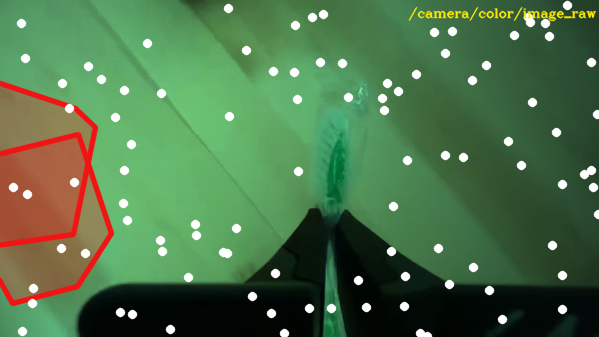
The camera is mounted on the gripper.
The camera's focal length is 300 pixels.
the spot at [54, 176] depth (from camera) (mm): 178
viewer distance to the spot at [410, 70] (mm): 166
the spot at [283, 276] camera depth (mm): 61
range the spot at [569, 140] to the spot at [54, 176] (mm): 289
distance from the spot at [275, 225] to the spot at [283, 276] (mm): 108
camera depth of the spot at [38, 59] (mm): 181
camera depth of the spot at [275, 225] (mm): 168
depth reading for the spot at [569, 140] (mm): 159
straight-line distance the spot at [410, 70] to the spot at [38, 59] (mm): 219
